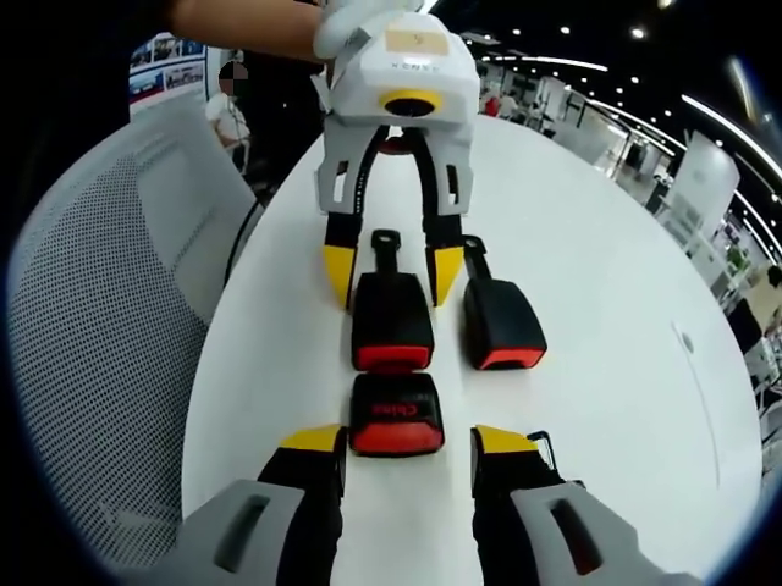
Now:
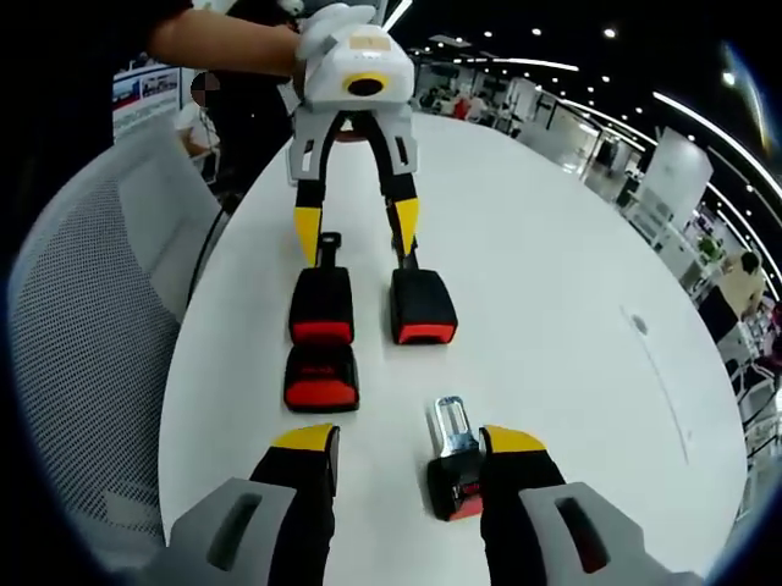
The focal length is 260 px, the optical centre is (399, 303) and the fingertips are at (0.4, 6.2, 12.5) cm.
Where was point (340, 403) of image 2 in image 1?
[423, 448]
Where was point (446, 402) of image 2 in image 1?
[534, 437]
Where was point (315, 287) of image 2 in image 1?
[378, 299]
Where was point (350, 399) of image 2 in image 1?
[434, 444]
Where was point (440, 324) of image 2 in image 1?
[530, 348]
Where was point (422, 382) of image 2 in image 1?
[505, 413]
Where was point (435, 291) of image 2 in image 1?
[519, 308]
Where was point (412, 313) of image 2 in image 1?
[499, 335]
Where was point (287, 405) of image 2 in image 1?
[356, 450]
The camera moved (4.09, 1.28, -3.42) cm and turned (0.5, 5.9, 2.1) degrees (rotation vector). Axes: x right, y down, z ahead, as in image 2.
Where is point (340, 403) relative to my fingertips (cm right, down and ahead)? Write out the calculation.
Same point in image 1: (423, 448)
Lens distortion: too large to triangulate
Depth ≈ 16.0 cm
Right of the camera ≈ -3.9 cm
Down from the camera ≈ 6.6 cm
From the fingertips = (right, down, depth) − fingertips = (-3.9, 6.6, 16.0) − (0.4, 6.2, 12.5) = (-4.3, 0.4, 3.5) cm
Between the fingers? no
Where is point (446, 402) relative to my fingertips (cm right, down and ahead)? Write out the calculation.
Same point in image 1: (534, 437)
Lens distortion: too large to triangulate
Depth ≈ 18.5 cm
Right of the camera ≈ 3.6 cm
Down from the camera ≈ 7.5 cm
From the fingertips = (right, down, depth) − fingertips = (3.6, 7.5, 18.5) − (0.4, 6.2, 12.5) = (3.2, 1.3, 6.0) cm
Between the fingers? no
